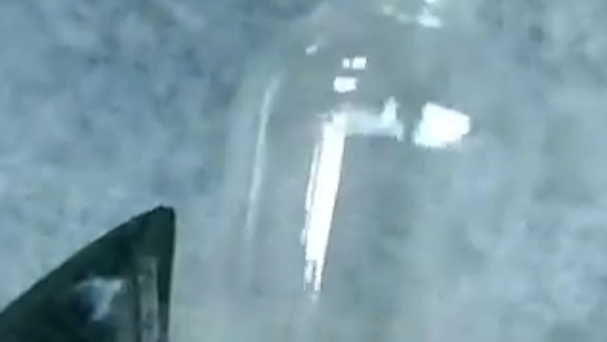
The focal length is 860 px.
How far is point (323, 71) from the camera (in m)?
0.138
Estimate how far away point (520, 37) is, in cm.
13.7
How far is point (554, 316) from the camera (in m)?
0.152
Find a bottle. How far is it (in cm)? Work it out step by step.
Position in the image: (382, 157)
Endpoints: (224, 203), (521, 244)
Size in pixels = sqrt((521 - 224)^2 + (244 - 203)^2) = 300 px
Physical size ≈ 5.1 cm
Distance from the camera = focal length * physical size / size in pixels = 860 * 5.1 / 300 = 14.6 cm
